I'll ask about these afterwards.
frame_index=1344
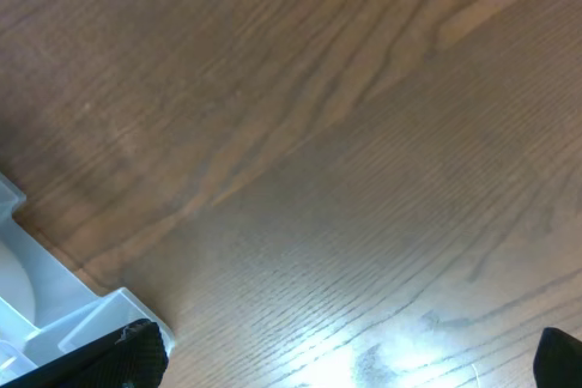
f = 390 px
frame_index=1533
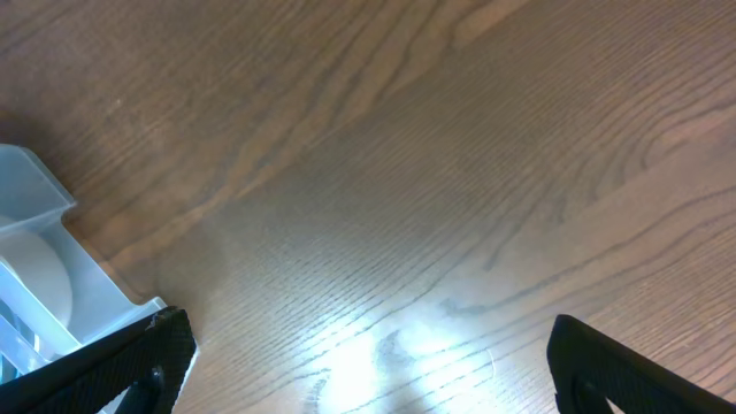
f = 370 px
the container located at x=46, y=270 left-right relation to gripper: left
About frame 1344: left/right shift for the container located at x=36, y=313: left by 25.5 cm
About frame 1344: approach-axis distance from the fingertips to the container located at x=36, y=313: 18.2 cm
